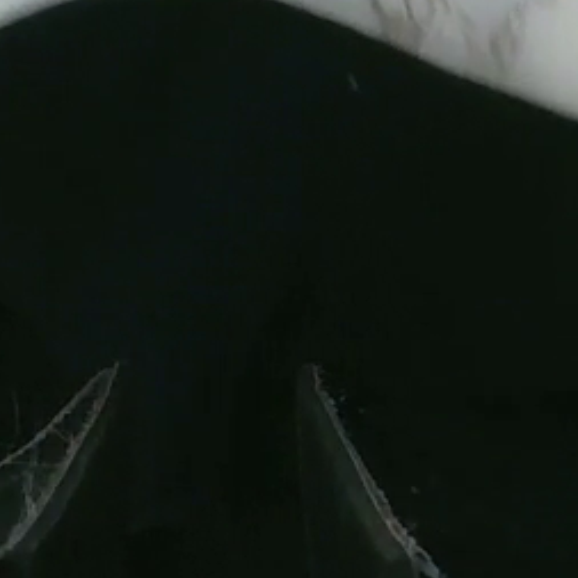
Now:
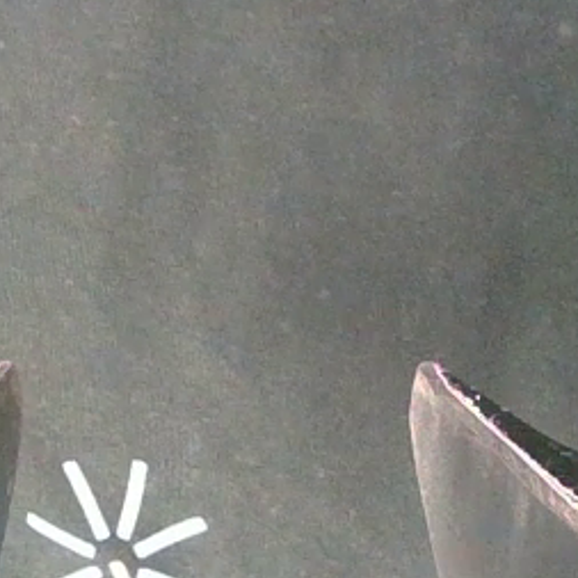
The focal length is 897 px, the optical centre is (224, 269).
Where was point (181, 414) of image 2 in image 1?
out of view
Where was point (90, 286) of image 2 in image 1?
out of view
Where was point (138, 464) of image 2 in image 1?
out of view
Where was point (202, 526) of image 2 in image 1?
out of view
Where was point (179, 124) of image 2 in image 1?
out of view
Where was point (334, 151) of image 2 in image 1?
out of view
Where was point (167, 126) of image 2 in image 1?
out of view
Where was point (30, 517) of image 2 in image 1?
out of view
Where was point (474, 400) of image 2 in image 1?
on the gripper
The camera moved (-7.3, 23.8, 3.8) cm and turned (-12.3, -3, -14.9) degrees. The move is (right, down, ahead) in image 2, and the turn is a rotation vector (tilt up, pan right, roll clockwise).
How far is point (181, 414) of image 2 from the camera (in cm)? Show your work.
In image 1: out of view, so can't triangulate
Depth ≈ 21.5 cm
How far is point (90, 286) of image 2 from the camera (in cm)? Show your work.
In image 1: out of view, so can't triangulate
Depth ≈ 21.9 cm
